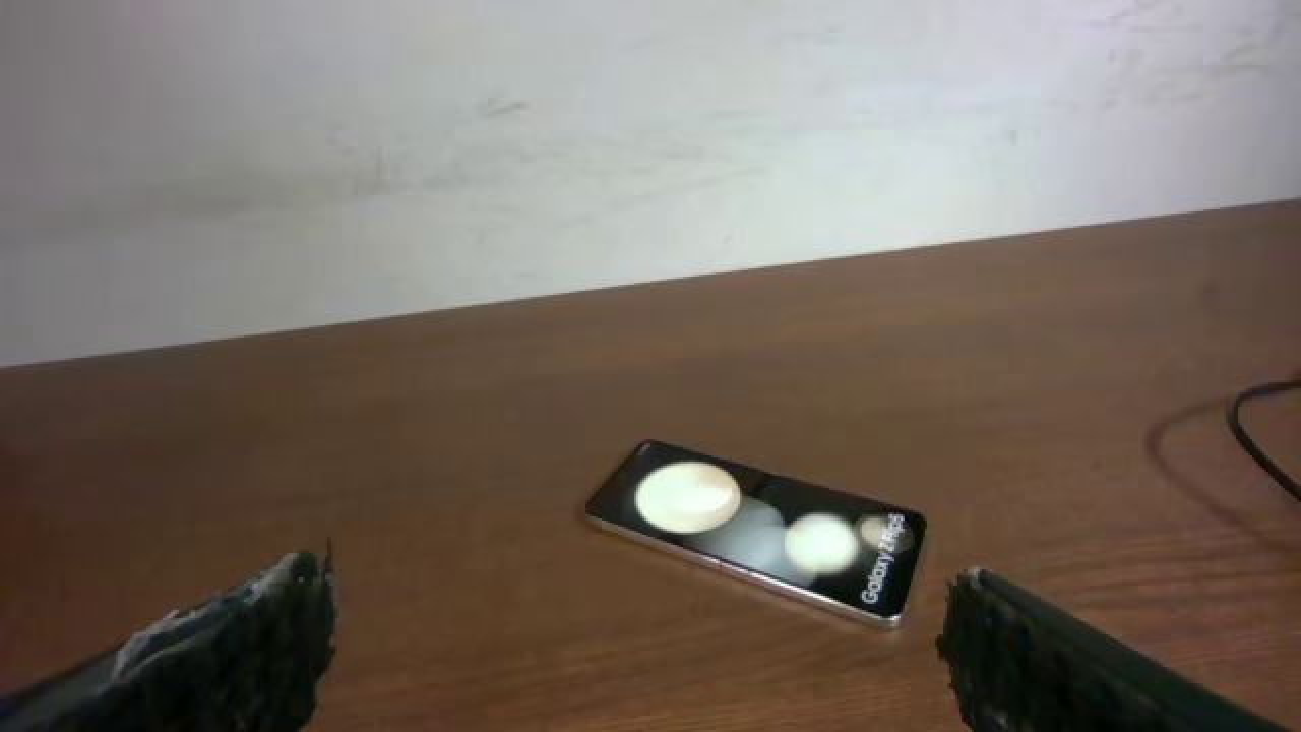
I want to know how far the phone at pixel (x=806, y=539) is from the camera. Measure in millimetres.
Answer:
The depth is 322 mm.
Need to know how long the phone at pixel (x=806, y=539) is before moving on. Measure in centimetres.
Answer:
My estimate is 16.6 cm.
